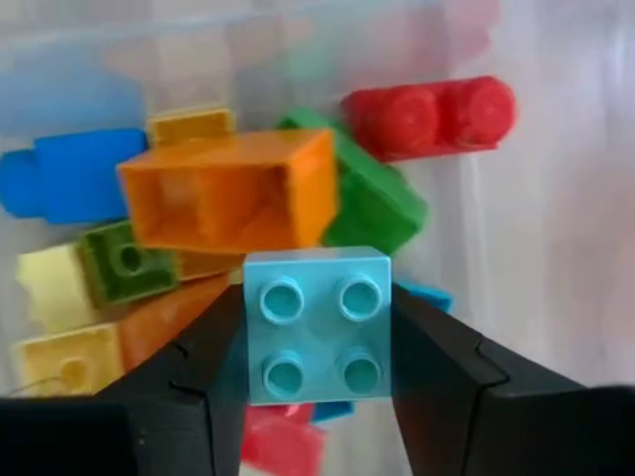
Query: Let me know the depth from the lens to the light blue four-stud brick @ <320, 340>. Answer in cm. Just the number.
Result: 9.2
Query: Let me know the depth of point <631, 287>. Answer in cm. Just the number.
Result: 25.0
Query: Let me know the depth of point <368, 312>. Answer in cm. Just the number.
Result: 9.2
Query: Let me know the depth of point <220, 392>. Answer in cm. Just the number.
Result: 6.6
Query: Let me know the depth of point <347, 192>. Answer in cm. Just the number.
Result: 15.7
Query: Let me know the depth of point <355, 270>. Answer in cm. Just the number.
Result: 9.3
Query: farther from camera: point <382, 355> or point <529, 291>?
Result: point <529, 291>
